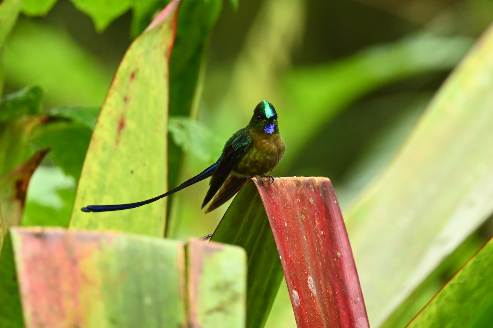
### Along the viewing direction, how far away is the hummingbird @ (x=231, y=162) (centimetres)? Return JSON.
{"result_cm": 48.5}

